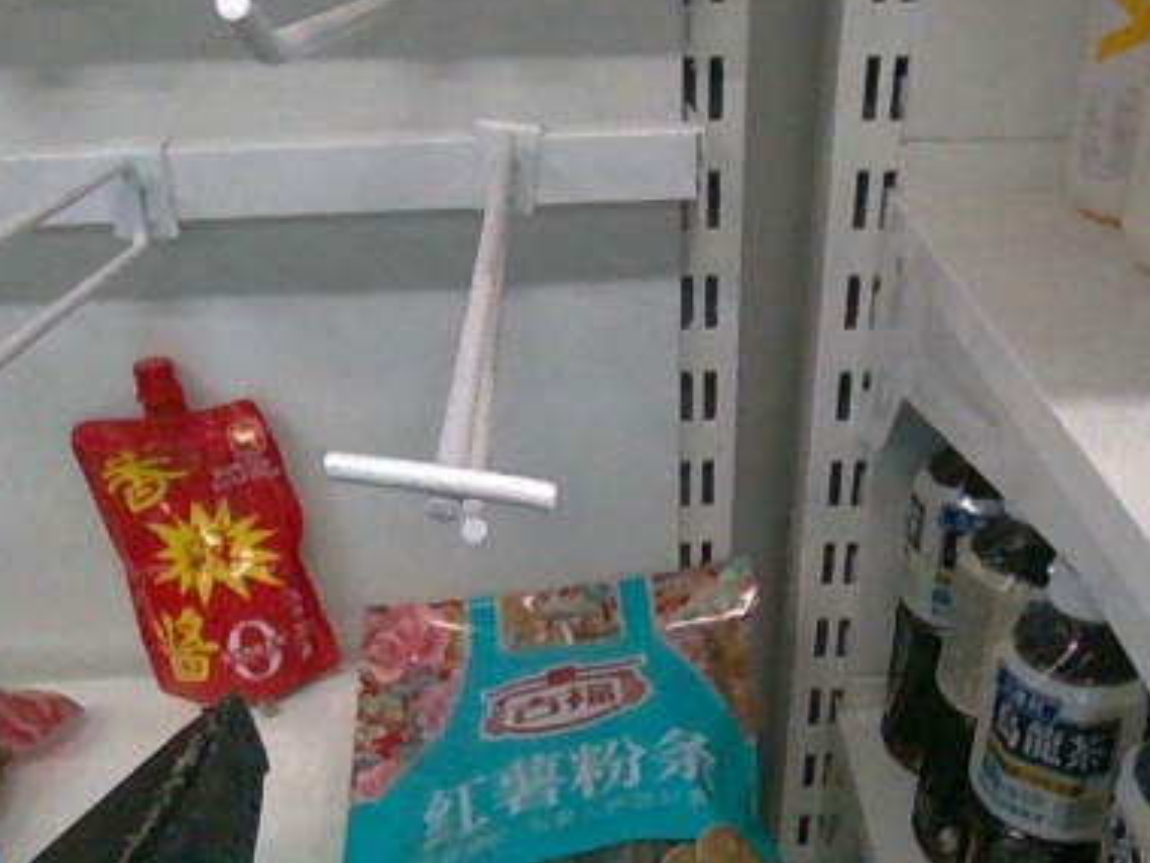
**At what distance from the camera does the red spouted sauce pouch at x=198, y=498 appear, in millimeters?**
574

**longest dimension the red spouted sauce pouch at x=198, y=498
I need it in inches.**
7.0

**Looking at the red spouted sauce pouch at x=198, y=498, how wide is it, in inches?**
3.5

